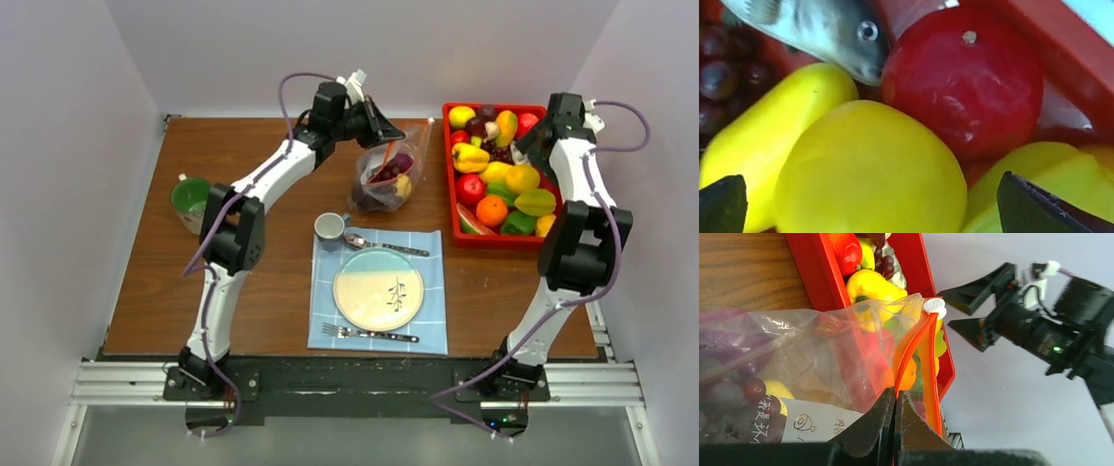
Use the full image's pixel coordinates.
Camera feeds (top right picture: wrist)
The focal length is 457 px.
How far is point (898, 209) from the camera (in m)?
0.16
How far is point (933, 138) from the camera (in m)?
0.17
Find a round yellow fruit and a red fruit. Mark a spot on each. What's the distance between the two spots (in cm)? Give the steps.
Round yellow fruit: at (854, 221), depth ≈ 15.9 cm
Red fruit: at (963, 83), depth ≈ 18.3 cm
Difference across the image ≈ 6.6 cm
Depth difference = 18.3 - 15.9 = 2.4 cm
Total distance = √(difference across the image² + depth difference²) = √(6.6² + 2.4²) = 7.0 cm
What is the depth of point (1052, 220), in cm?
10.6
